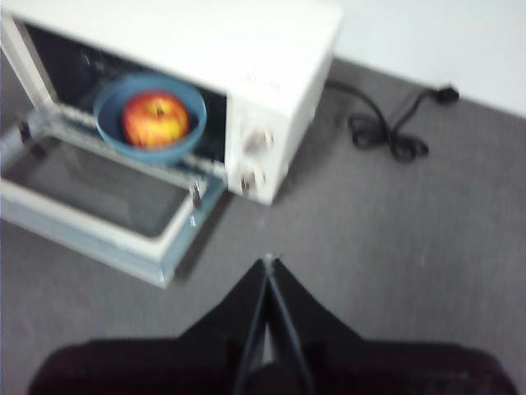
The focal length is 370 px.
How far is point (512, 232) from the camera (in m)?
0.56
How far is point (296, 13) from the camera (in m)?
0.44
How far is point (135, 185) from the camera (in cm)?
52.3
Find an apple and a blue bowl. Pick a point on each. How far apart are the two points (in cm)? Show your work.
Apple: pixel (156, 123), depth ≈ 39.4 cm
Blue bowl: pixel (112, 99), depth ≈ 41.9 cm
Offset in the image plane ≈ 6.6 cm
Depth offset = 41.9 − 39.4 = 2.5 cm
Distance = √(offset in the image plane² + depth offset²) = √(6.6² + 2.5²) = 7.1 cm
